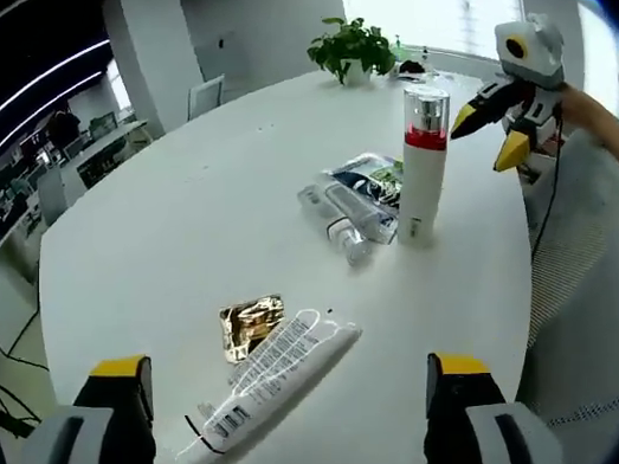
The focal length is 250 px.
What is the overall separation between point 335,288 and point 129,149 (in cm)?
351.4

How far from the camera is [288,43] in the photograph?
2230 millimetres

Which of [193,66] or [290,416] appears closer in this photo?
[290,416]

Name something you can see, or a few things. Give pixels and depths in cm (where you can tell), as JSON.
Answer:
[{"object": "potted plant", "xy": [353, 46], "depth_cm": 78.0}, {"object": "small clear bottle", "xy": [339, 219]}, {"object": "long white tube", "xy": [266, 387], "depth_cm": 15.4}, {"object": "gold foil packet", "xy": [250, 324], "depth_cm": 22.0}]

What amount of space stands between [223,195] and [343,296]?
0.273 m

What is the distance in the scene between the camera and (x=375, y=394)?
16.0 cm

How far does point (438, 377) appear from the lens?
0.247 ft

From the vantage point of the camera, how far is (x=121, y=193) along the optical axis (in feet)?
1.731

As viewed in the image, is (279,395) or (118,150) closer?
(279,395)

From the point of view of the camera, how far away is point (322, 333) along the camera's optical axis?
19.4 centimetres

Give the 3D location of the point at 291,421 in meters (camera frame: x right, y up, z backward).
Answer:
(-0.011, -0.145, -0.151)

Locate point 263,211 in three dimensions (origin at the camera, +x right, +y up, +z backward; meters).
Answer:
(-0.065, 0.030, -0.348)

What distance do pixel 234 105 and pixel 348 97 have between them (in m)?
0.517

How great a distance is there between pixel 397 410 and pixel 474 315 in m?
0.114

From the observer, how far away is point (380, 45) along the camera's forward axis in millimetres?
802

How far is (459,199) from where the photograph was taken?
1.020 ft

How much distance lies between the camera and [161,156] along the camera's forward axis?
2.164 feet

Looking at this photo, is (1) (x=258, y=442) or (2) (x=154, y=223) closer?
(1) (x=258, y=442)
